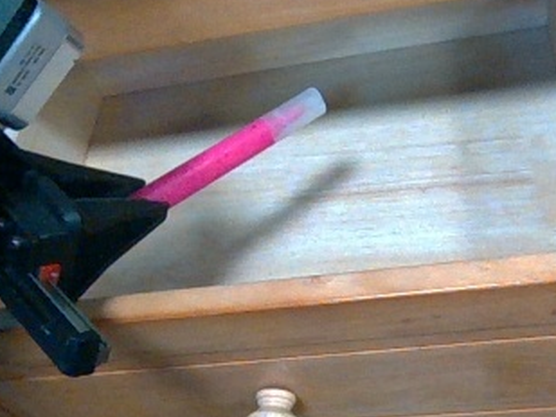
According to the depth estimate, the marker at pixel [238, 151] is 37cm from the camera.
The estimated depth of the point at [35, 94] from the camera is 26cm.
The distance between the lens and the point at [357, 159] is 46cm.
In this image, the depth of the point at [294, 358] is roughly 30cm.
